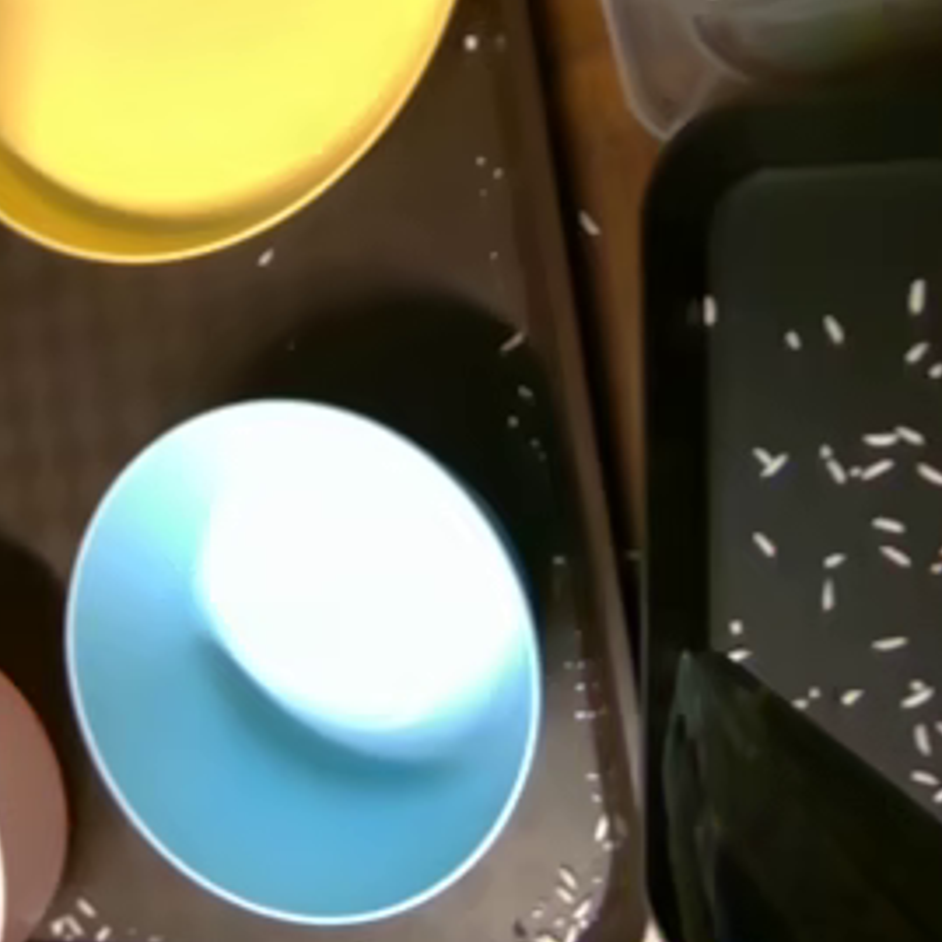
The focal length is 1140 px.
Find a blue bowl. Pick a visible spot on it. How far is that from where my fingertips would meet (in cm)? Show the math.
Where the fingertips would meet: pixel (309, 749), depth ≈ 9.5 cm
Blue bowl: pixel (316, 824), depth ≈ 28.3 cm
Forward = object depth − fingertip depth = 28.3 − 9.5 = 18.8 cm
Right of the fingertips ≈ 0.1 cm
Down from the fingertips ≈ 8.8 cm
Straight-line distance = √(forward² + right² + down²) = √(18.8² + 0.1² + 8.8²) = 20.8 cm
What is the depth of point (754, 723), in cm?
7.5
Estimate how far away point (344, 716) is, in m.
0.30
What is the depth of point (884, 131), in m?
0.25
